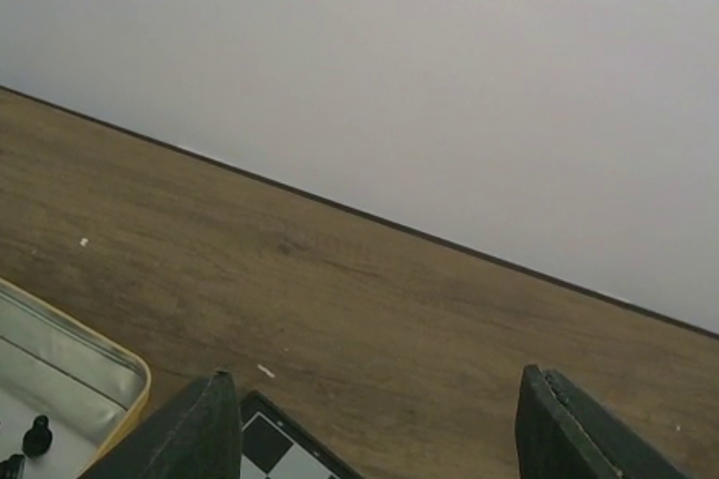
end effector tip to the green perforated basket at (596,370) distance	Not in this picture.
the gold tin at (62,345) forward distance from tips along the tool axis	9.7 inches.
gold-rimmed tin (x, y)	(30,328)
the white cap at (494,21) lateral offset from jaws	Not in this picture.
